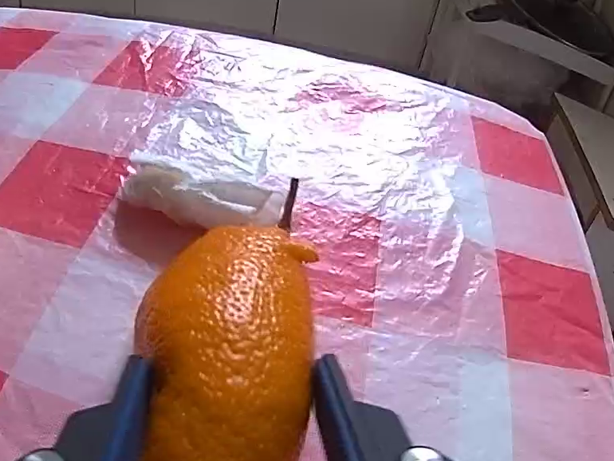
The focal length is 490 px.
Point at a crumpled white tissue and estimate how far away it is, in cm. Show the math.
Pixel: (194, 195)
Edges: (195, 224), (207, 176)
Span in pixels = sqrt((207 - 195)**2 + (224 - 176)**2) = 49 px
Actual span ~ 1.9 cm
Distance from the camera = focal length * actual span / span in pixels = 490 * 1.9 / 49 = 19.0 cm
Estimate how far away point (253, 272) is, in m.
0.126
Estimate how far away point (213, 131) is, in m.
0.234
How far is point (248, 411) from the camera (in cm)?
10.1
